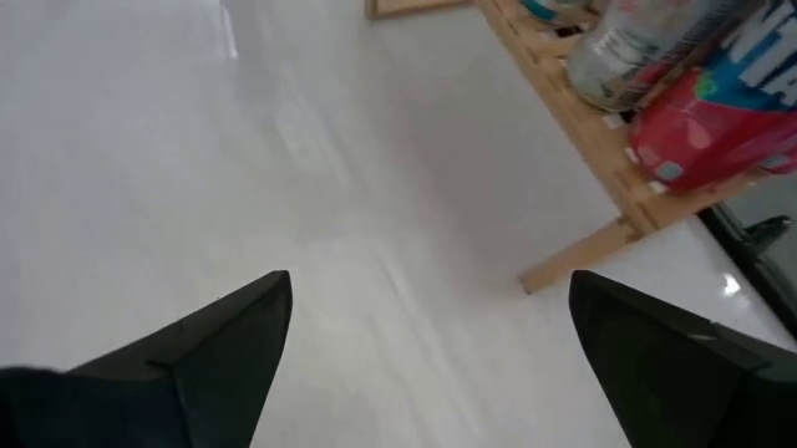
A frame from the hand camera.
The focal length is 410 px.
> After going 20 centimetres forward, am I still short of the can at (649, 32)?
No
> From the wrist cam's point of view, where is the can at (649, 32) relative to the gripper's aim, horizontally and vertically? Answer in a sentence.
Depth aside, aligning with the can at (649, 32) needs a move of 12.7 centimetres right and 7.6 centimetres up.
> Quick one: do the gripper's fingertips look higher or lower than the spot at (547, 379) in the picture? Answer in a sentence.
The gripper's fingertips are higher in the picture.
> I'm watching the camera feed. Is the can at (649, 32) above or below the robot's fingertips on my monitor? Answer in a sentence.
The can at (649, 32) appears above the robot's fingertips in the photo.
